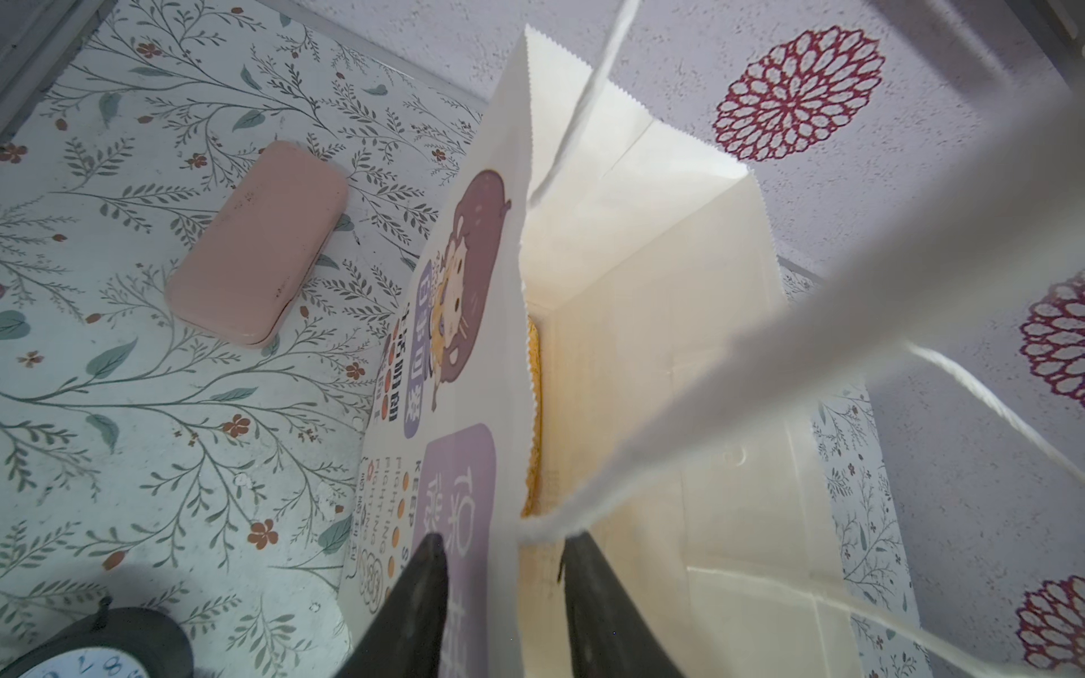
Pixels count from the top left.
Depth-wise, the small pink case or the black alarm clock: which comes first?
A: the black alarm clock B: the small pink case
Answer:
A
What is the maximum extent of the small pink case?
A: 34.7 centimetres B: 73.8 centimetres C: 7.7 centimetres D: 16.3 centimetres
Answer:
D
I want to know how far the small pink case at pixel 235,283 is from the black alarm clock at pixel 126,641.
A: 20.8 centimetres B: 12.6 centimetres
Answer:
A
